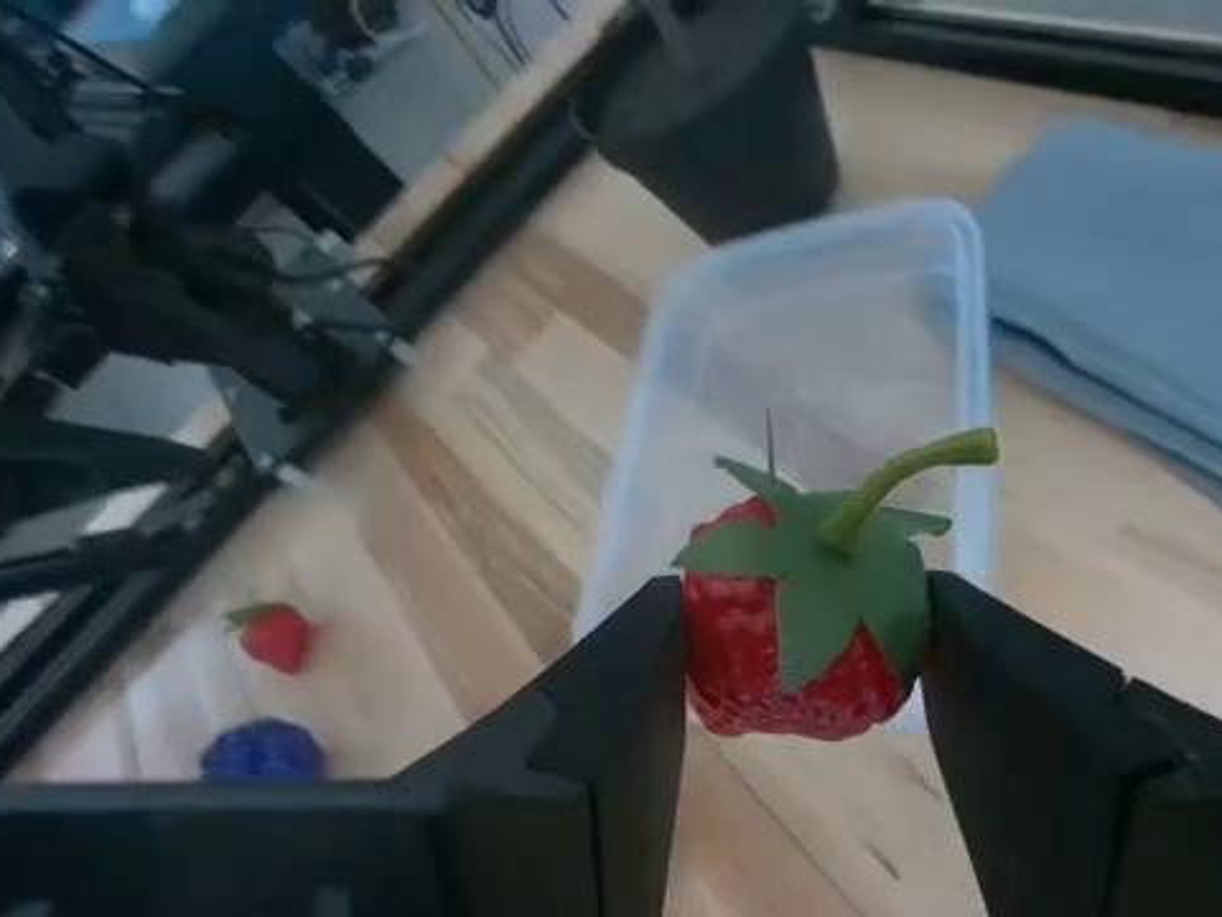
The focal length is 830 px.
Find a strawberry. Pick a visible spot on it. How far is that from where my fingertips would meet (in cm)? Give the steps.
Where the fingertips would meet: pixel (807, 606), depth ≈ 10.9 cm
Strawberry: pixel (795, 625), depth ≈ 9.1 cm
Forward = object depth − fingertip depth = 9.1 − 10.9 = -1.8 cm
Right of the fingertips ≈ -0.3 cm
Down from the fingertips ≈ -0.1 cm
Straight-line distance = √(forward² + right² + down²) = √((-1.8)² + (-0.3)² + (-0.1)²) = 1.8 cm
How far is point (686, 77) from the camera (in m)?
0.390
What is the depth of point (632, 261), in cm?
48.5
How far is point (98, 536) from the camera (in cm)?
50.8
